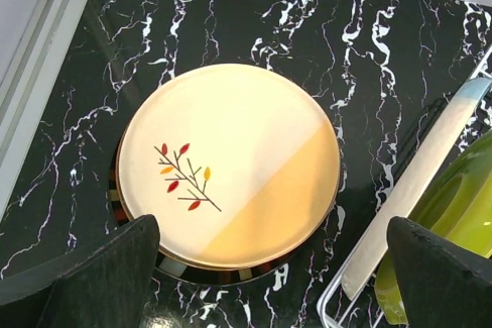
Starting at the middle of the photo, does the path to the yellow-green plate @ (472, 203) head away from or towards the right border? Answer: Towards.
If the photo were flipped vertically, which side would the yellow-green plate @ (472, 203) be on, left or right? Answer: Right.
